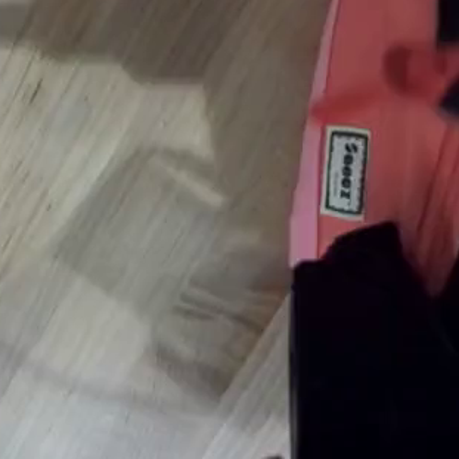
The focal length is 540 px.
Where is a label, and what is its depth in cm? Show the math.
Pixel: (347, 173)
Opposite edges: (342, 218), (348, 126)
Apparent span = √((348 − 342)² + (218 − 126)²) = 92 px
True span ≈ 3.4 cm
Distance = focal length × true span ÷ apparent span = 540 × 3.4 ÷ 92 = 20.0 cm
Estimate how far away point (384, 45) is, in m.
0.186
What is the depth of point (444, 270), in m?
0.171
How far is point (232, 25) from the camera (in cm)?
23.9
